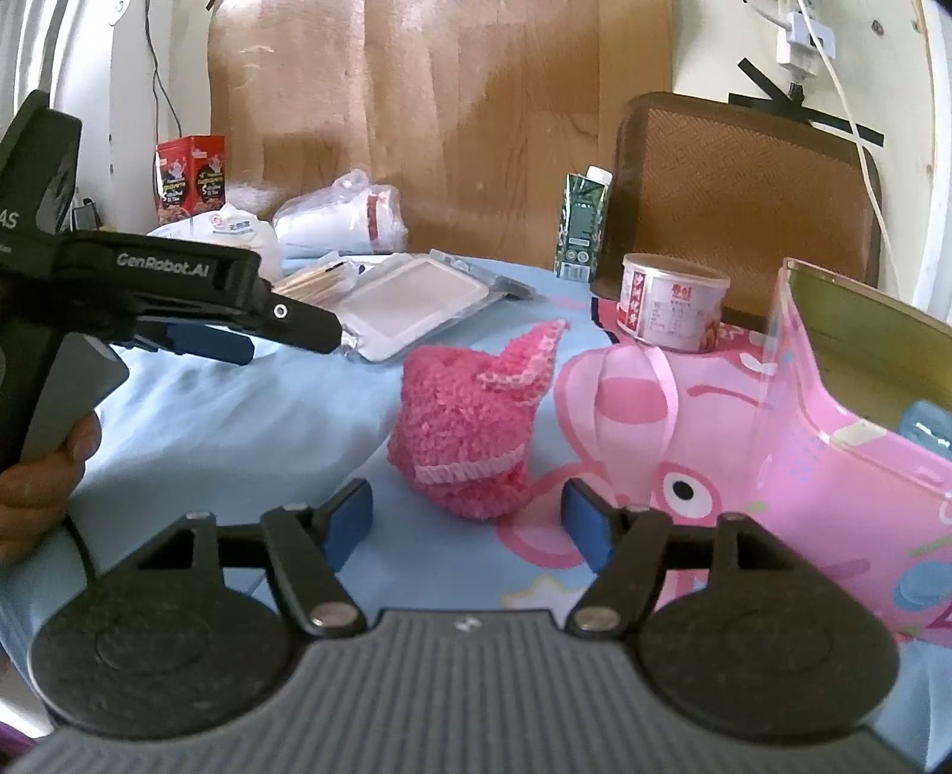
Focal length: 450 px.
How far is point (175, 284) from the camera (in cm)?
11.1
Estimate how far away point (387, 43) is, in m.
0.47
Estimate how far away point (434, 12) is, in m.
0.42
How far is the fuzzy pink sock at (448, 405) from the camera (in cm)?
13.5
